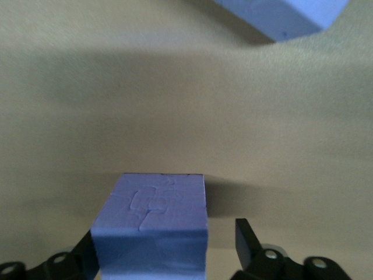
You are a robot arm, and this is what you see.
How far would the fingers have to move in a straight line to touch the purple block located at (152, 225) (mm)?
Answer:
53
